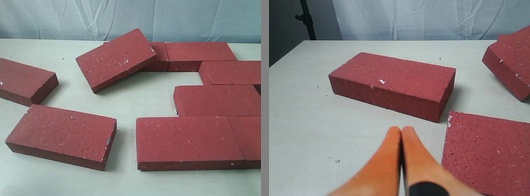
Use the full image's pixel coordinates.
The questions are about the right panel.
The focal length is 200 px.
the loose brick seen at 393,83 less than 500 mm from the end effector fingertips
Yep

